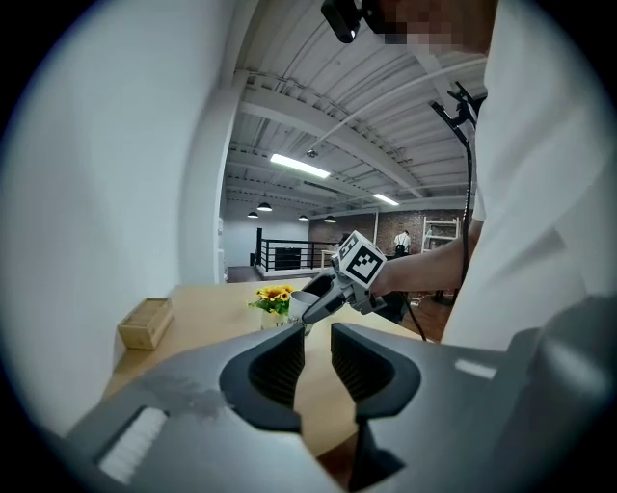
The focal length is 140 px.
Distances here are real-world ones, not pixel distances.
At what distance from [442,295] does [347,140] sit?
3920 millimetres

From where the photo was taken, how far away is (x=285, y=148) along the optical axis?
256.3cm

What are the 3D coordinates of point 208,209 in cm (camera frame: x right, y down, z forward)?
(-83.5, -32.2, 102.1)

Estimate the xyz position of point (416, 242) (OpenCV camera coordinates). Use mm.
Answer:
(3072, -194, 3697)

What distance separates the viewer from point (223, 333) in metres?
0.42

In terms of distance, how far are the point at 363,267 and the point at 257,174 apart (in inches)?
169.85

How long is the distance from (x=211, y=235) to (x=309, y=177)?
314.6 cm

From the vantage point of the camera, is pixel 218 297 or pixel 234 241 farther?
pixel 234 241

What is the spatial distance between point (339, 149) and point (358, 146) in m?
0.70

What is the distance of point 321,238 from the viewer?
5.13 metres

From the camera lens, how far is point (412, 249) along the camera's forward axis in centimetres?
379.4

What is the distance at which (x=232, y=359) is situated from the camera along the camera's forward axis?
5.4 centimetres

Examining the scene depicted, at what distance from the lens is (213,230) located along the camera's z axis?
1070 mm

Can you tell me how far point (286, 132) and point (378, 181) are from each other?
263.4 cm

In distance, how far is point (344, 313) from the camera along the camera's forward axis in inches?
25.55

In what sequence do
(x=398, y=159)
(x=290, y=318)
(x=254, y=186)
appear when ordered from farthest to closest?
(x=254, y=186)
(x=398, y=159)
(x=290, y=318)

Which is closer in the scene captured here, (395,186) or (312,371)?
(312,371)

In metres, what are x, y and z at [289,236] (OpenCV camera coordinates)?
(-0.718, -0.413, 4.784)

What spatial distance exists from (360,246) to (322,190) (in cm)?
445.5

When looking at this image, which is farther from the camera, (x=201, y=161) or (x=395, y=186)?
(x=395, y=186)

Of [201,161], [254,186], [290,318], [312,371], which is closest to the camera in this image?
[290,318]

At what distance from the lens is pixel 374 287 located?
275 millimetres

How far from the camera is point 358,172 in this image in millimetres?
3257
